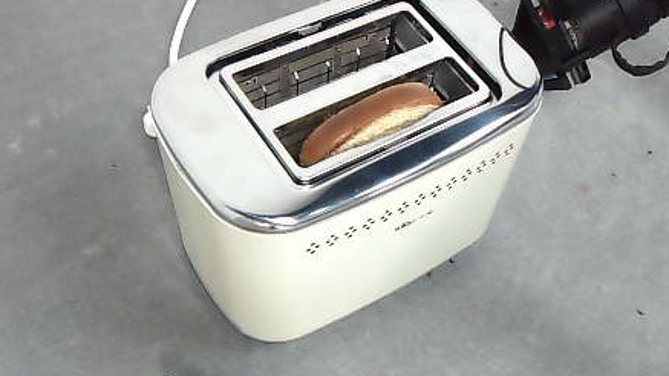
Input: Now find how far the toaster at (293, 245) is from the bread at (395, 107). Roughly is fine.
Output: About 11 cm apart.
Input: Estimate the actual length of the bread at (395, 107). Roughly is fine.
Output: Maybe 9 cm.
